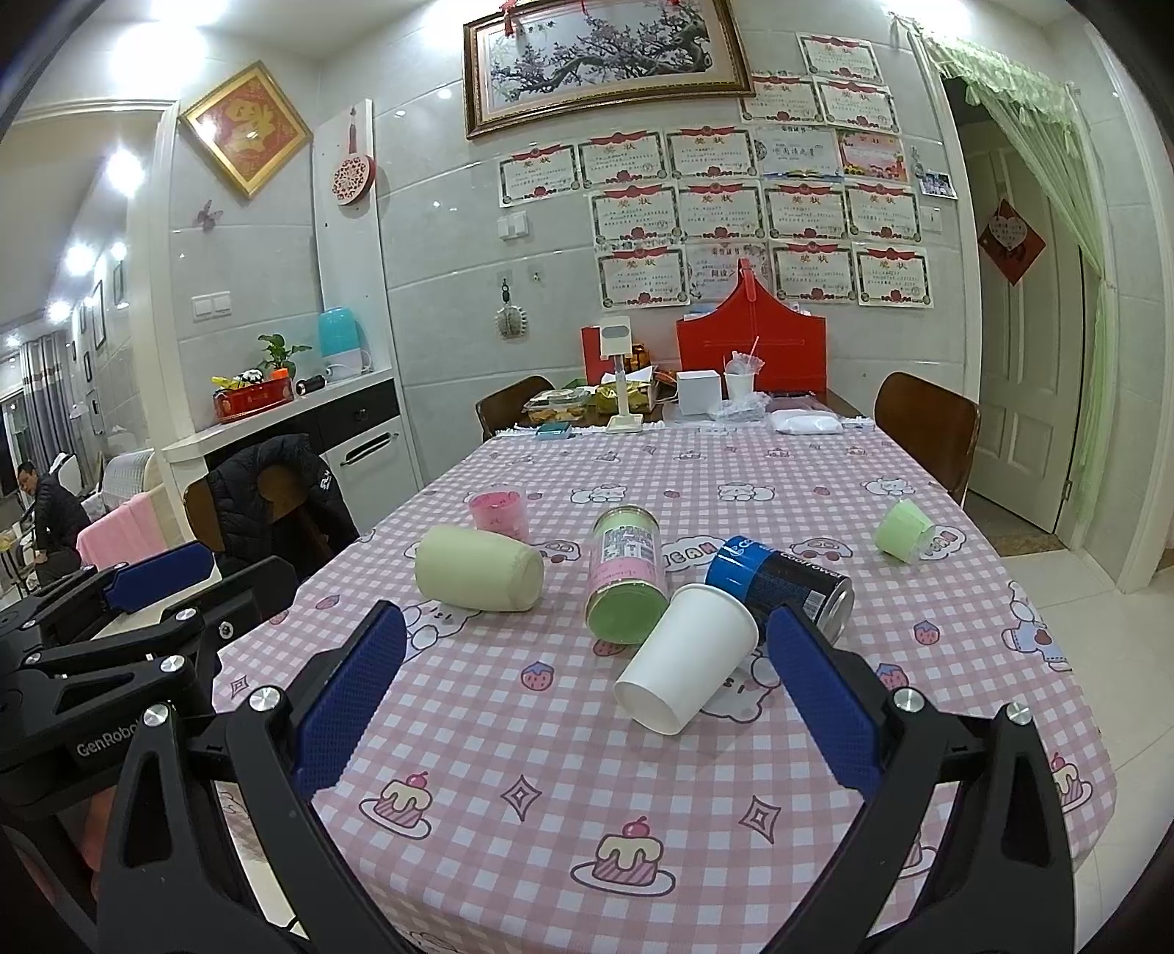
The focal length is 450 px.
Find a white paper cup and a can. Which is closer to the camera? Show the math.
White paper cup: at (706, 630), depth ~ 27.4 cm
Can: at (625, 584), depth ~ 32.8 cm
Compare the depths: 27.4 < 32.8
Closer to the camera: white paper cup
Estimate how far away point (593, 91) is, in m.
1.072
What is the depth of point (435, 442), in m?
1.725
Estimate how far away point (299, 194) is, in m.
1.321
